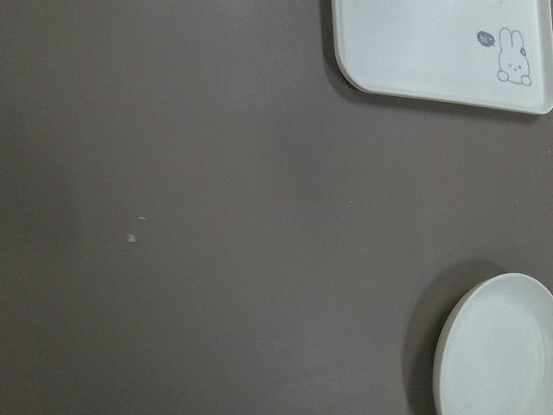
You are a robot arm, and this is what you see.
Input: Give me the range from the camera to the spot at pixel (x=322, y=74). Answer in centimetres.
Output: The camera is 34.6cm from the spot at pixel (x=322, y=74).
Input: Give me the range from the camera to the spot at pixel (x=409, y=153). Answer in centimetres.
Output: The camera is 38.3cm from the spot at pixel (x=409, y=153).
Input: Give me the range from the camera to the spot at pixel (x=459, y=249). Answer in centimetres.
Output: The camera is 40.4cm from the spot at pixel (x=459, y=249).
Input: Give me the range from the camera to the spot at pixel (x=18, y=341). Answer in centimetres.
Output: The camera is 24.4cm from the spot at pixel (x=18, y=341).
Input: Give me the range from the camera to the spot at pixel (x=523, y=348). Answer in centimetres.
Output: The camera is 43.1cm from the spot at pixel (x=523, y=348).
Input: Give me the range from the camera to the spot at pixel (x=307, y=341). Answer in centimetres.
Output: The camera is 32.7cm from the spot at pixel (x=307, y=341).
